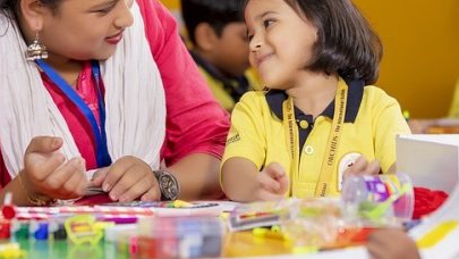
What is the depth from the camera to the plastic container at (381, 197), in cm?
201.0
